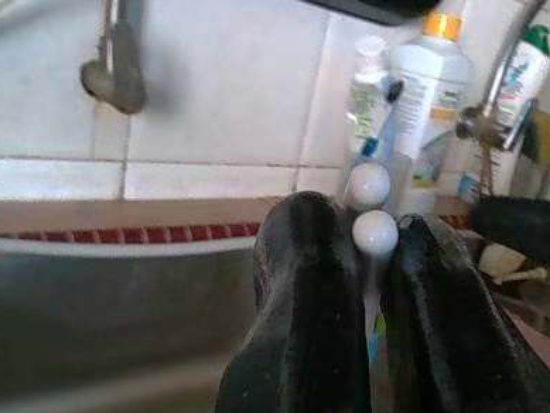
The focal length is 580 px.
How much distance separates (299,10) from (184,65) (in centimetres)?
13.1

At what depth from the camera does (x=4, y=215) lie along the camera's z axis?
1.525 feet

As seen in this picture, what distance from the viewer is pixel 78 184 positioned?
1.694 feet

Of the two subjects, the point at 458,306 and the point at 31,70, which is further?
the point at 31,70

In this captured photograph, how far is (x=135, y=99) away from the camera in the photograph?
44.1 cm

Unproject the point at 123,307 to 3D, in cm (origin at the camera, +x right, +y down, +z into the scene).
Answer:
(-12.3, 8.3, 48.4)

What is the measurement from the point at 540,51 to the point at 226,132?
410 mm

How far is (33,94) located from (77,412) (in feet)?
0.85

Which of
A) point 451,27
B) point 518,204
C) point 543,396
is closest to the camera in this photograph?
point 543,396

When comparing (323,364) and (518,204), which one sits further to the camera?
(518,204)

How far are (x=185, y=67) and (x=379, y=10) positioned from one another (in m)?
0.21

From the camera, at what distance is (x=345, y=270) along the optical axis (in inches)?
3.23

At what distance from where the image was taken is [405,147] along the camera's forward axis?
2.007 feet

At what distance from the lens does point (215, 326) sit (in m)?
0.54

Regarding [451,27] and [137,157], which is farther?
[451,27]

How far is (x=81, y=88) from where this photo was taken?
1.594ft

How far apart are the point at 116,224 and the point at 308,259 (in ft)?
1.41

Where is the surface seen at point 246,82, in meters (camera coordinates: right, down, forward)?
(-0.027, -0.121, 0.563)

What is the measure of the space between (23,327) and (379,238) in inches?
16.52

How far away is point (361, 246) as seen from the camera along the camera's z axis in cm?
9.1

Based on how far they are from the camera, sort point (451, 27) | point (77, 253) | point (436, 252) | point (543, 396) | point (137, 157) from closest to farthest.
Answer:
point (543, 396)
point (436, 252)
point (77, 253)
point (137, 157)
point (451, 27)

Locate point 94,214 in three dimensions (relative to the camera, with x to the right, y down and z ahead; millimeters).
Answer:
(-152, 6, 500)

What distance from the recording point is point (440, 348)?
65 mm
